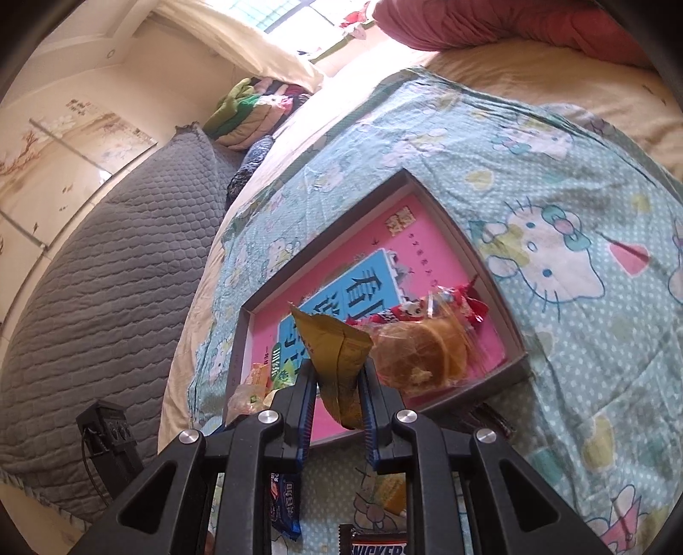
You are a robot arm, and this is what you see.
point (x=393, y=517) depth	12.6 centimeters
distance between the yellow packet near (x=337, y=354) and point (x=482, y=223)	16.6 centimeters
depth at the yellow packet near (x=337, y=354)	10.6 centimeters
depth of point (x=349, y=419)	12.0 centimeters
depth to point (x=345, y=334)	10.6 centimeters
